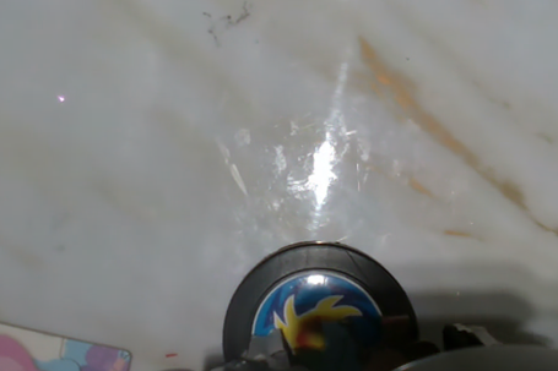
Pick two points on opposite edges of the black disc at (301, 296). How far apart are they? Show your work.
Actual size: about 6.3 cm
Edges: (229, 305), (400, 286)
Size in pixels = sqrt((400 - 229)^2 + (305 - 286)^2) = 172 px
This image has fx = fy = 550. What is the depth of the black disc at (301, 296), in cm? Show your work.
Depth = focal length * actual size / size in pixels = 550 * 6.3 / 172 = 20.1 cm
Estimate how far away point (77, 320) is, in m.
0.242
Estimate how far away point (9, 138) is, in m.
0.248
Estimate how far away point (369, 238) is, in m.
0.233
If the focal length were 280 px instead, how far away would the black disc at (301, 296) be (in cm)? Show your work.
Depth = focal length * actual size / size in pixels = 280 * 6.3 / 172 = 10.3 cm
